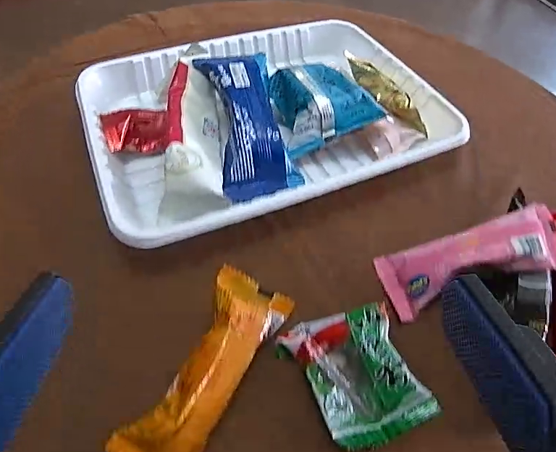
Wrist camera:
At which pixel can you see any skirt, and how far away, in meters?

The camera can't see the skirt from here.

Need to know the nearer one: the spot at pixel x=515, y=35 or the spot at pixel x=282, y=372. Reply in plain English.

Between the spot at pixel x=282, y=372 and the spot at pixel x=515, y=35, the nearer to the camera turns out to be the spot at pixel x=282, y=372.

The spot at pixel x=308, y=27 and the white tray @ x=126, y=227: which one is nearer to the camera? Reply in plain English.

In this photo, of the spot at pixel x=308, y=27 and the white tray @ x=126, y=227, the one closer to the camera is the white tray @ x=126, y=227.

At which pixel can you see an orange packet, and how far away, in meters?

x=198, y=375, 0.21 m

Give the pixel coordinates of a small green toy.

I can't find the small green toy in this picture.

